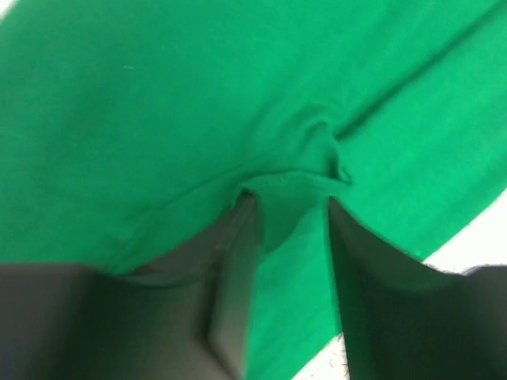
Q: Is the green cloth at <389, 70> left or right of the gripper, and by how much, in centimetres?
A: 4.6 cm to the right
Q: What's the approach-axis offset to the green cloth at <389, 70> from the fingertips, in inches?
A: 2.3 in
